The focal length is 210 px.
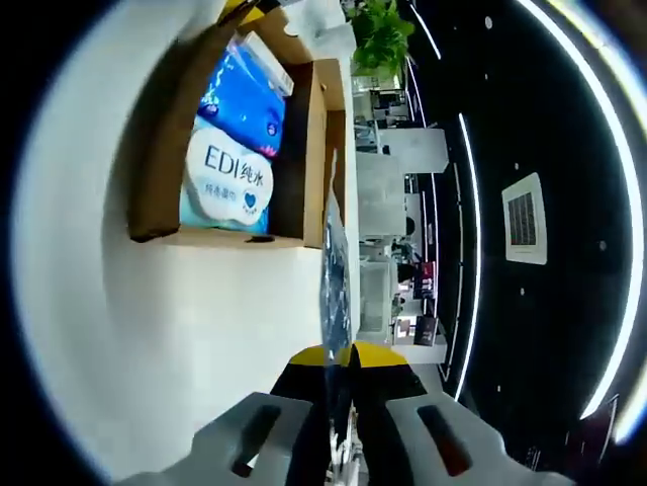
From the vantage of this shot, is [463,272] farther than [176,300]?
Yes

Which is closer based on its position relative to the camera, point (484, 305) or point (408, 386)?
point (408, 386)

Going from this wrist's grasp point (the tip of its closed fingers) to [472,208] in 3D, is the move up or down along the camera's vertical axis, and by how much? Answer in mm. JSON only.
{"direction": "up", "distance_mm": 723}

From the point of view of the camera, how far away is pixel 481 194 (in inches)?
110.14

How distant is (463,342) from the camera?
3.184 metres

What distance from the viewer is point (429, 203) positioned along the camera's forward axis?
407.0 cm

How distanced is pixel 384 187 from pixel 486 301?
2844mm

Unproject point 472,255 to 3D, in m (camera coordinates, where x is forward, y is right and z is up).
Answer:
(3.104, 2.301, -0.141)

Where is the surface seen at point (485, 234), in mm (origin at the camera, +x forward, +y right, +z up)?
(2769, 2339, 204)

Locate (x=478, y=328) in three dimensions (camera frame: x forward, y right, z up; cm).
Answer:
(281.1, 236.9, -135.9)

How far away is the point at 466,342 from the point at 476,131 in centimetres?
369.2

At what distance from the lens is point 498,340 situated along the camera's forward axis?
2.240 metres

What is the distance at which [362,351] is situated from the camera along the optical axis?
94mm

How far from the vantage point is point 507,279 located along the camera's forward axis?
7.287 ft

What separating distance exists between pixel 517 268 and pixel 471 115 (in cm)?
258.4

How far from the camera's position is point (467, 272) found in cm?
325.3

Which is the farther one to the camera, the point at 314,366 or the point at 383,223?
the point at 383,223

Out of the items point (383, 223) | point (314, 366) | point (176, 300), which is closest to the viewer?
point (314, 366)

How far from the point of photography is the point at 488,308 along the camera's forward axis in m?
2.611

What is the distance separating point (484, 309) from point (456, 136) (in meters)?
3.123

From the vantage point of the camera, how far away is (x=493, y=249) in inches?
101.49

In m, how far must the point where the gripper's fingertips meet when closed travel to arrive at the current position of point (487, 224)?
3.499

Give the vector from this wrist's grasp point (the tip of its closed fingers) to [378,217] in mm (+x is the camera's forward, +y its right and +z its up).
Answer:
(1011, 214, 219)

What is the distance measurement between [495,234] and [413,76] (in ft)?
12.672

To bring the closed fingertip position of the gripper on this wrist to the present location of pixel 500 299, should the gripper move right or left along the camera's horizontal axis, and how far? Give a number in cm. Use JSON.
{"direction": "right", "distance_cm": 235.2}

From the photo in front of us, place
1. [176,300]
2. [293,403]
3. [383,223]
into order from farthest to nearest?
[383,223]
[176,300]
[293,403]

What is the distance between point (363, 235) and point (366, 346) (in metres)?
1.046
